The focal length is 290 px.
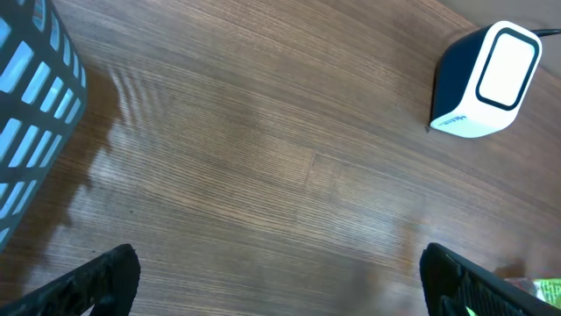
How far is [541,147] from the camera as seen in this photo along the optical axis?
1.485ft

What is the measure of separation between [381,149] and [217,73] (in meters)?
0.219

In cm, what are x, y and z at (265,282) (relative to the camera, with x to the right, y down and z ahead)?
(-1.8, 13.1, 30.2)

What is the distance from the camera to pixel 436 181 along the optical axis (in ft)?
1.255

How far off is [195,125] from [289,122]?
0.343ft

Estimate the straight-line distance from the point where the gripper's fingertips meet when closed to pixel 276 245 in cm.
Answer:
22.2

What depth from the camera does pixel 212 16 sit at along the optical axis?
0.313 m

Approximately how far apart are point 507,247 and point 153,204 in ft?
1.584

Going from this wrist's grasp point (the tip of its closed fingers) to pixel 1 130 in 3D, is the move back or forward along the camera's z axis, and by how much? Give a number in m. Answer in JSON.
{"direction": "forward", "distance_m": 0.060}

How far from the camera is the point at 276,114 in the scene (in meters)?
0.324

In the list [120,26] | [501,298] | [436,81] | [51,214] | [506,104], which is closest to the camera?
[501,298]

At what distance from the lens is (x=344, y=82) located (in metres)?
0.355

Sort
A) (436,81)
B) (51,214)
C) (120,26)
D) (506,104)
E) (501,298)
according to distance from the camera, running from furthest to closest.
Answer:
1. (436,81)
2. (506,104)
3. (120,26)
4. (51,214)
5. (501,298)

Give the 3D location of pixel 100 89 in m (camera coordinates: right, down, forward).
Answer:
(-0.175, -0.068, 0.273)

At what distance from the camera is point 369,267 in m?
0.341

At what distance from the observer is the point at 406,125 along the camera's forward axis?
1.236 ft

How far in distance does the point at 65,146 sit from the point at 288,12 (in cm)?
27.7

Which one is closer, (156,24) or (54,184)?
(54,184)

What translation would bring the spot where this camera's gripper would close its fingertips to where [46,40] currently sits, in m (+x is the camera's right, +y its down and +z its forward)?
(-0.141, -0.105, 0.075)

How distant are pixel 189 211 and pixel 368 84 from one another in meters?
0.264

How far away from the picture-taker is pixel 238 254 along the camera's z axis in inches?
11.68

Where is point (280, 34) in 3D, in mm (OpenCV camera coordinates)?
(-1, -147, 335)

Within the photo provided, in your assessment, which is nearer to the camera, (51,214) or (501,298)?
(501,298)

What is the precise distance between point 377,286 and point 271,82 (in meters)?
0.273

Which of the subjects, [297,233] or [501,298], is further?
[297,233]

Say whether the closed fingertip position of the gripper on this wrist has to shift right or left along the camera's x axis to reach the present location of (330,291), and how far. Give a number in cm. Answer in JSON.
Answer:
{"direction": "right", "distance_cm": 5.7}

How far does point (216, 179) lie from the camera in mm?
297
